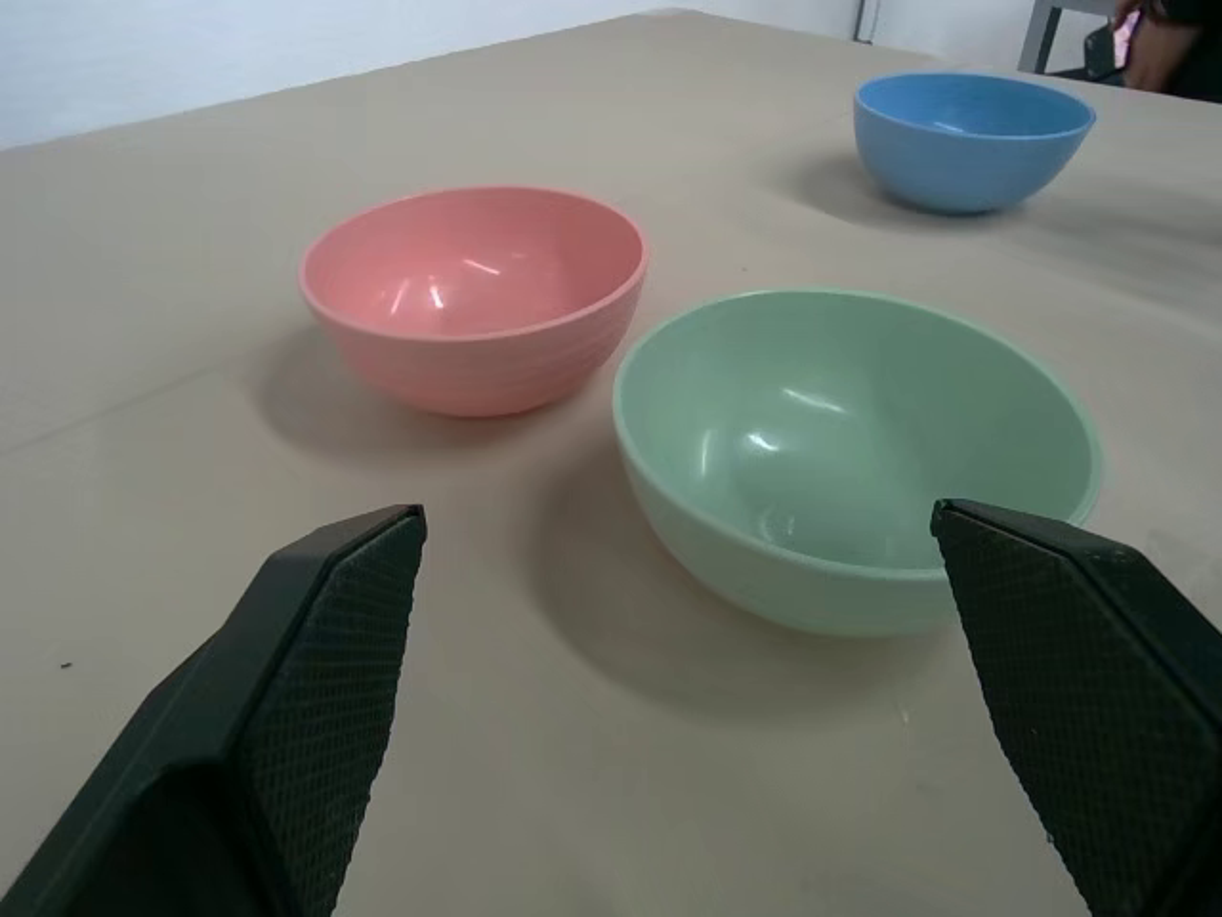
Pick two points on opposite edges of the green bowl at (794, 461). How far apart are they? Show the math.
Real size: about 12.3 cm
Endpoints: (621, 454), (1098, 475)
Size in the image = sqrt((1098 - 621)^2 + (475 - 454)^2) = 477 px
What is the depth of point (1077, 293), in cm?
37.0
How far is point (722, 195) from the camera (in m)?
0.472
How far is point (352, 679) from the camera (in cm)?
7.4
